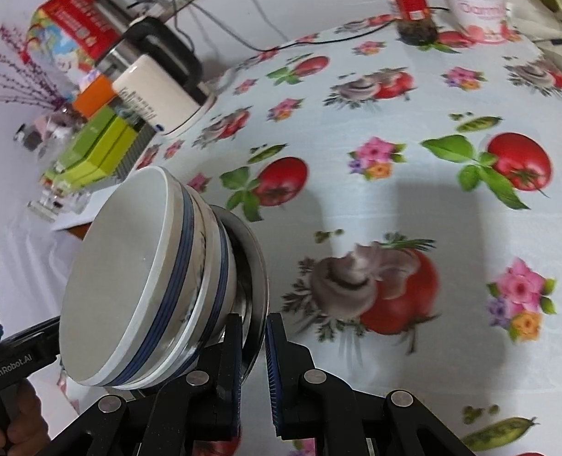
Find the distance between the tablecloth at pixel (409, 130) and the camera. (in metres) 0.248
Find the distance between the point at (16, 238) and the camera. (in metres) 0.779
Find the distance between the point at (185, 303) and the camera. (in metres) 0.098
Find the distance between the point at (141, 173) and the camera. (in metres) 0.134
